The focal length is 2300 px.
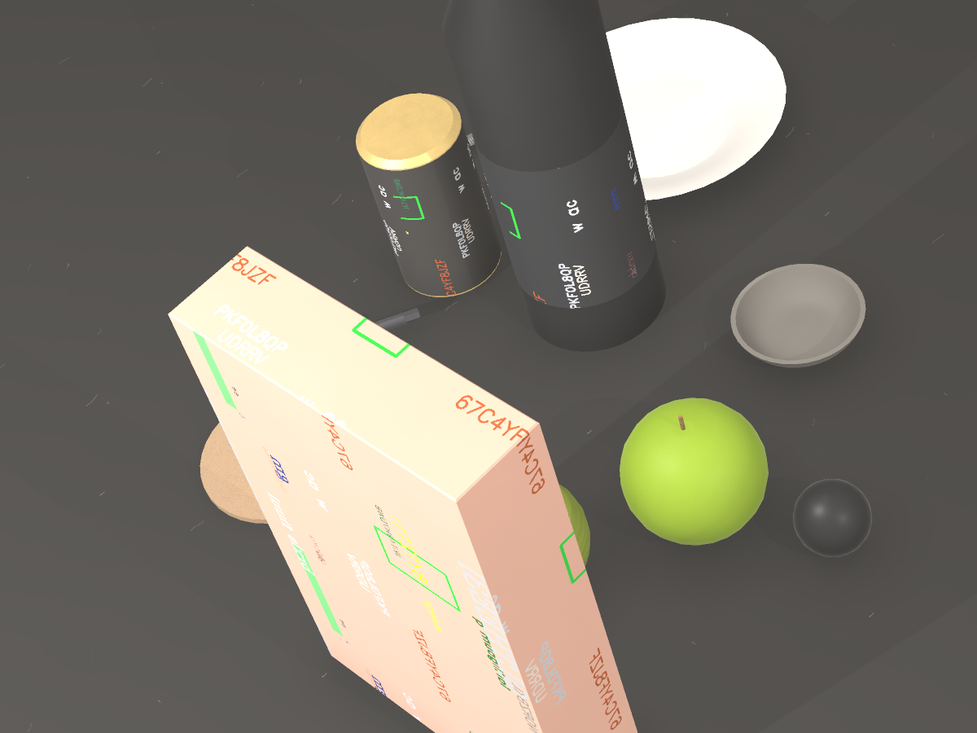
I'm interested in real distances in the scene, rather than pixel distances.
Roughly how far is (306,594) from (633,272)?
0.942ft

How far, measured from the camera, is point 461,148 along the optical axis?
4.566ft

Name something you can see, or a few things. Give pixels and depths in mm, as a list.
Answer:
- box [405, 510]: 1028 mm
- can [429, 194]: 1392 mm

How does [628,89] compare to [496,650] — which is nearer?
[496,650]

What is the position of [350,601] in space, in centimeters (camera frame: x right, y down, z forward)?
(-7.2, 12.2, 119.4)

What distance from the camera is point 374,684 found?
1273 mm

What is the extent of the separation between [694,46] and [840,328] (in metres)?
0.274

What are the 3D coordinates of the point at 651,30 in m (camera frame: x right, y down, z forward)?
(0.111, -0.228, 1.561)

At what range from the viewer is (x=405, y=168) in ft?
4.513

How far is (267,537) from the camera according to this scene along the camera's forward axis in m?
1.366

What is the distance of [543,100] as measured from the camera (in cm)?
125.5

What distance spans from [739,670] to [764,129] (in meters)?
0.398

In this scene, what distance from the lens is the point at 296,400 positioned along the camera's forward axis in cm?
103.4

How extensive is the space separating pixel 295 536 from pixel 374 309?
0.313 m

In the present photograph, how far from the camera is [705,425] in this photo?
1252 mm

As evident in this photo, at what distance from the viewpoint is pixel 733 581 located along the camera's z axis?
1.271 metres

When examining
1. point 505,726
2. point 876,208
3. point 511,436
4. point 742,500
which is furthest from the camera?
point 876,208

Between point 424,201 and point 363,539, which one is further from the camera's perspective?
point 424,201
